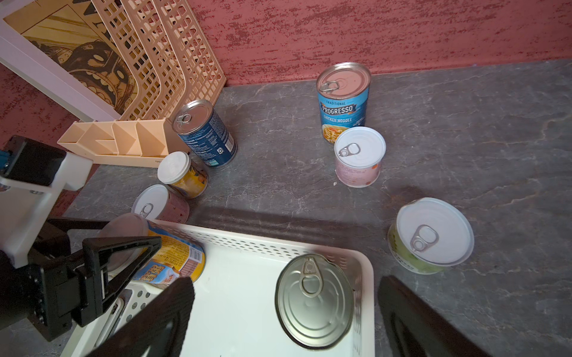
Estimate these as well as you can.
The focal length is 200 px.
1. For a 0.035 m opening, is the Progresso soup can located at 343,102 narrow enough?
no
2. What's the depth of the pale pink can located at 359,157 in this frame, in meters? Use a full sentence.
Seen from the camera, the pale pink can located at 359,157 lies at a depth of 0.306 m.
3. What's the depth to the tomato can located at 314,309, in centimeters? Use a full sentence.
The depth of the tomato can located at 314,309 is 18.4 cm.
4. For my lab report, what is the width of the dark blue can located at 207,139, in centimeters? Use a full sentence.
Side to side, the width of the dark blue can located at 207,139 is about 8.0 cm.
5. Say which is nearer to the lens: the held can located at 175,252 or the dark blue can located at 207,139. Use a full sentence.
Of the held can located at 175,252 and the dark blue can located at 207,139, the camera is closer to the held can.
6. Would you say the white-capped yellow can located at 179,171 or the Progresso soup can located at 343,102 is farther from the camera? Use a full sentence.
Comparing the Progresso soup can located at 343,102 and the white-capped yellow can located at 179,171, the more distant object is the white-capped yellow can.
